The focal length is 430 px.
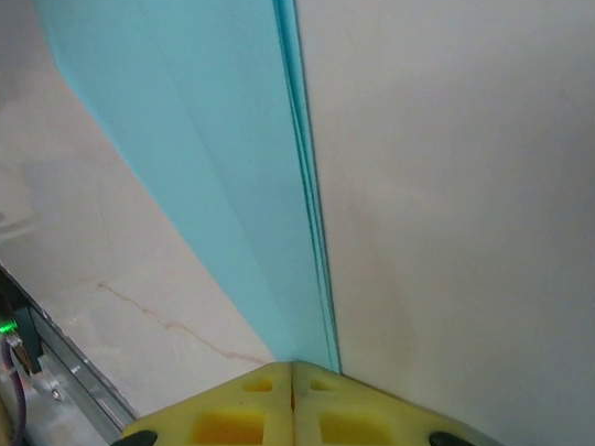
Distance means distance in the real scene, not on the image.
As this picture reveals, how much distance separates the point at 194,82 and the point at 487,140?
2.25 inches

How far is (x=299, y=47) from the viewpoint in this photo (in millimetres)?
65

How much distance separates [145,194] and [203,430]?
0.066 meters

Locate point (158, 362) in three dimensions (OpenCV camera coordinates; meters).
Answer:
(-0.050, 0.050, 0.152)

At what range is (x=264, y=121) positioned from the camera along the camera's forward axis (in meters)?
0.075

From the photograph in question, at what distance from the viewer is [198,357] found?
0.127m

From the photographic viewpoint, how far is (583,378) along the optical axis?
53mm

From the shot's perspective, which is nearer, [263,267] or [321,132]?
[321,132]

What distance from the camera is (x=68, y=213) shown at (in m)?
0.163

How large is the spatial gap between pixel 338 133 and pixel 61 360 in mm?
273

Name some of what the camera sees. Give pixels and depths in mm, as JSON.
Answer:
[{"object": "paper", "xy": [202, 130], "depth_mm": 88}]

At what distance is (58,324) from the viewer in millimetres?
240

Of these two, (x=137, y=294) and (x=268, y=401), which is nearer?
(x=268, y=401)

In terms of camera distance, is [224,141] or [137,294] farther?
[137,294]

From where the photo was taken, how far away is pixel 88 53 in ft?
0.360

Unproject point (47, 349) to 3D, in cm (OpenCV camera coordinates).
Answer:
(-17.2, 8.7, 29.0)

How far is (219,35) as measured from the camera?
0.247 feet

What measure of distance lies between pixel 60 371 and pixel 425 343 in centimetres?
28.7
